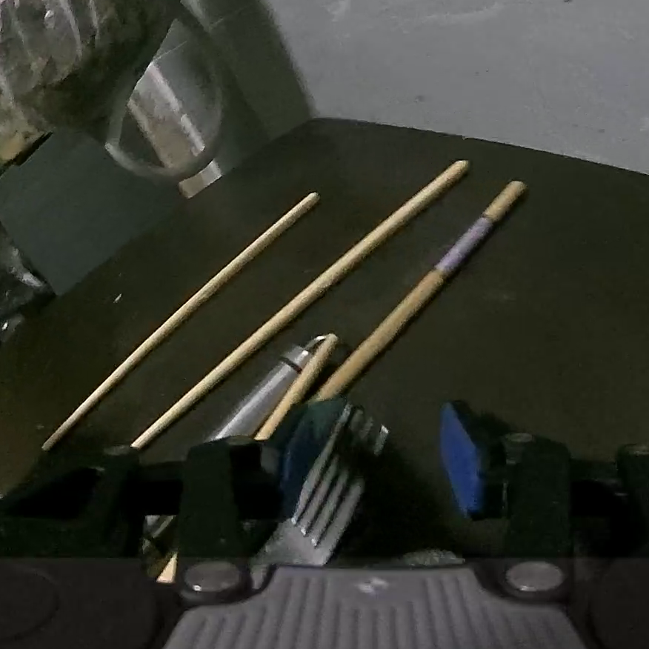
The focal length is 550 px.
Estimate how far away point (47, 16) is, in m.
0.370
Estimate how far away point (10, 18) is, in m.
0.352
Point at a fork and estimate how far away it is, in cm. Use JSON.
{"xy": [307, 536], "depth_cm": 14.3}
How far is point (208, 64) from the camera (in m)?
0.638
